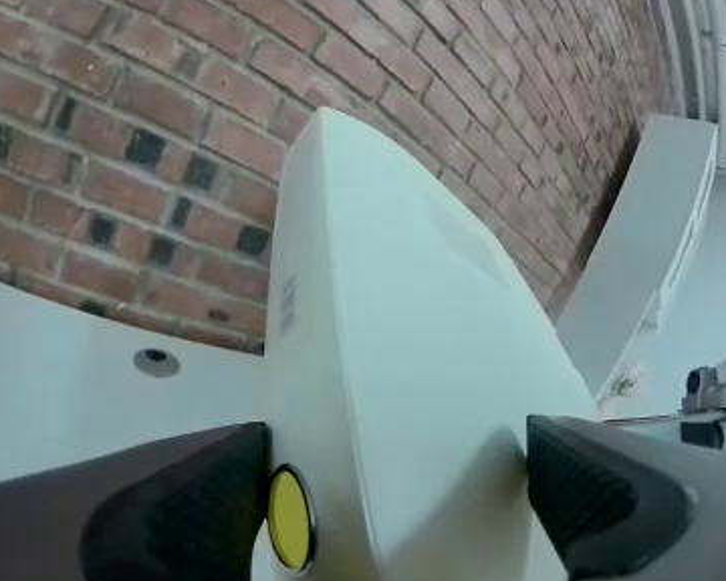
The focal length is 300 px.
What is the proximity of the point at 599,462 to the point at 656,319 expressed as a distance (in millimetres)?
1488

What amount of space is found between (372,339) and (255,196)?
1.254 ft

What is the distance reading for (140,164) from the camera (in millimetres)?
328

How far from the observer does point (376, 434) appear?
0.073 m

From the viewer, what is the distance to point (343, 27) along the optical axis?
351mm

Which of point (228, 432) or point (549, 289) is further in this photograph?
point (549, 289)

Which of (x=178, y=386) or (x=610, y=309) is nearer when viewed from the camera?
(x=178, y=386)

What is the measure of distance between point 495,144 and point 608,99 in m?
0.592

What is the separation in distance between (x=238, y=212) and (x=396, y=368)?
391 millimetres

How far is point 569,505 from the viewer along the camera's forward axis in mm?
64

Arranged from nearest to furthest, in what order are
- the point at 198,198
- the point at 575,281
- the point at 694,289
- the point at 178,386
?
the point at 178,386
the point at 198,198
the point at 575,281
the point at 694,289

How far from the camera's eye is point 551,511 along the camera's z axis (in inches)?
2.86

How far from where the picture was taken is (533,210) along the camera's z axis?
700mm

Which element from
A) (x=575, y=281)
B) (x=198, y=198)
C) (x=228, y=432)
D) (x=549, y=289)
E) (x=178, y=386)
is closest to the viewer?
(x=228, y=432)

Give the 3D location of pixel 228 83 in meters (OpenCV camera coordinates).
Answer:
(-0.177, -0.257, 0.332)

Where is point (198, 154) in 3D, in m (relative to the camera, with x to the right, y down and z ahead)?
(-0.215, -0.171, 0.356)

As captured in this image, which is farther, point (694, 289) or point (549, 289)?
point (694, 289)

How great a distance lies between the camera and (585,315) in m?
0.829

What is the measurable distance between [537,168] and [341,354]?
0.777 metres

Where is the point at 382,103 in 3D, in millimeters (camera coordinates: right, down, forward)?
(23, -290, 426)

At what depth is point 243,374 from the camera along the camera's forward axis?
0.430 meters

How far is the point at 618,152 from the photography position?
818mm

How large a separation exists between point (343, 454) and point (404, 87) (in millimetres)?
516
